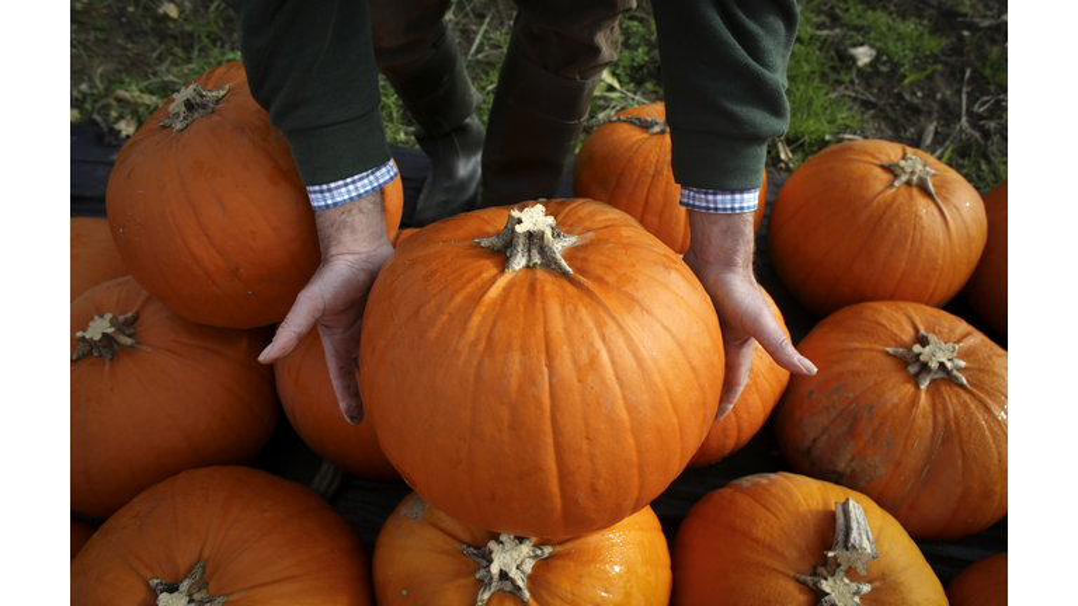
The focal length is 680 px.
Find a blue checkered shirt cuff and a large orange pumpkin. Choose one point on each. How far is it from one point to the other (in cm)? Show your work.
Blue checkered shirt cuff: pixel (351, 187), depth ≈ 78.6 cm
Large orange pumpkin: pixel (539, 368), depth ≈ 60.3 cm
Gap in the image plane ≈ 28.9 cm
Depth gap = 78.6 - 60.3 = 18.3 cm
Total distance = √(gap in the image plane² + depth gap²) = √(28.9² + 18.3²) = 34.2 cm
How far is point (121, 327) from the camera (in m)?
0.931
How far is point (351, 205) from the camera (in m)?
0.794
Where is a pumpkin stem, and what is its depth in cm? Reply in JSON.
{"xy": [531, 241], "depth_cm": 64.6}
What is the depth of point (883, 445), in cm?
91.8
